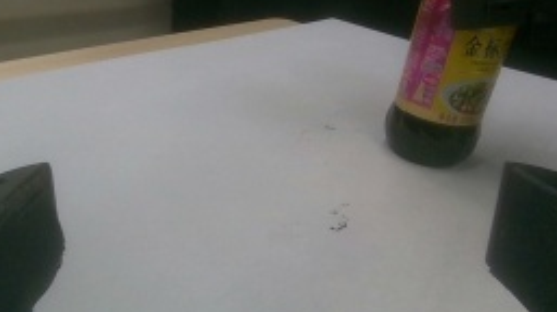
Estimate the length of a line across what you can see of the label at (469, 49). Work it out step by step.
Actual span: about 5.9 cm
Edge pixels: (412, 35), (504, 58)
Apparent span = sqrt((504 - 412)^2 + (58 - 35)^2) = 95 px
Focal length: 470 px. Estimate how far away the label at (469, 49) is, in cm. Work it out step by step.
Depth = focal length * actual span / apparent span = 470 * 5.9 / 95 = 29.2 cm
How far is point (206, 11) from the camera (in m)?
1.67
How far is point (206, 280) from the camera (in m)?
0.22
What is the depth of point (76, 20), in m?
1.70
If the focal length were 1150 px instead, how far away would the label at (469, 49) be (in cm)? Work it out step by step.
Depth = focal length * actual span / apparent span = 1150 * 5.9 / 95 = 71.4 cm
